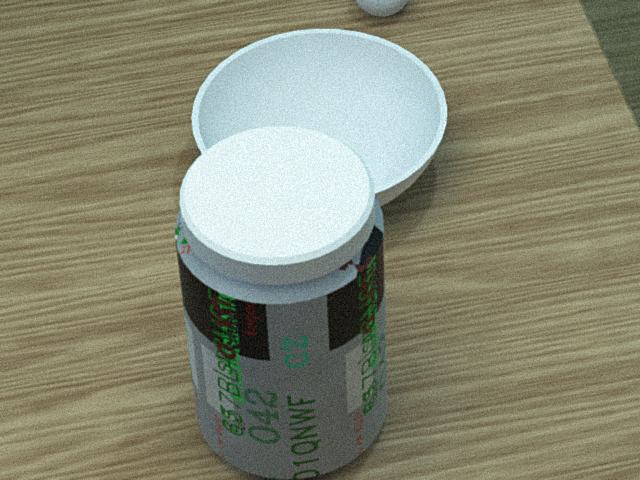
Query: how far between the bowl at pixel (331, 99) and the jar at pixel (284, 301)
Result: 246 millimetres
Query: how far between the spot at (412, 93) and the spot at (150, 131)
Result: 128 millimetres
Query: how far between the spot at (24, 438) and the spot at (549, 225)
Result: 258 millimetres
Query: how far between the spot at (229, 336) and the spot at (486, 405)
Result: 141 millimetres
